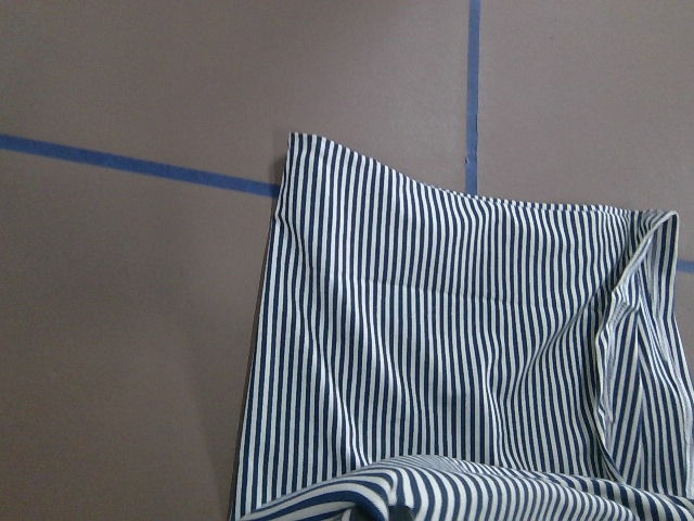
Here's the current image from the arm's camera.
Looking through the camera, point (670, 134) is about 449 mm away.
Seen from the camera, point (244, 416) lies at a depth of 318 mm.
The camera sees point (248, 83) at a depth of 372 mm.
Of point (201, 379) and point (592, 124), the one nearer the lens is point (201, 379).
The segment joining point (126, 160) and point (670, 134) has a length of 454 mm.
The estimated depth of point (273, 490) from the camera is 309 mm.
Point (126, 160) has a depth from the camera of 339 mm.
